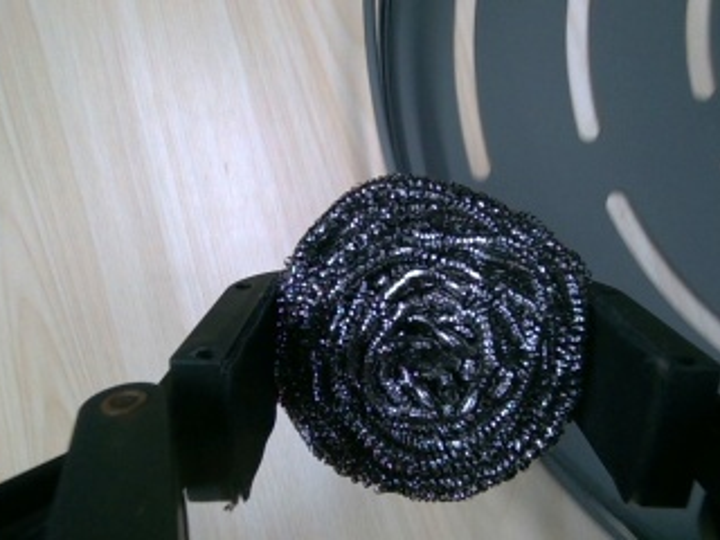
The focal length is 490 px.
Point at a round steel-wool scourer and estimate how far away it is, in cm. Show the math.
Position in the image: (433, 289)
Opposite edges: (413, 498), (444, 183)
Apparent size = sqrt((444 - 413)^2 + (498 - 183)^2) = 317 px
Actual size ≈ 4.7 cm
Depth = focal length * actual size / apparent size = 490 * 4.7 / 317 = 7.3 cm
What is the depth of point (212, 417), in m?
0.064
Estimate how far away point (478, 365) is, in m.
0.066
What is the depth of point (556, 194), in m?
0.175
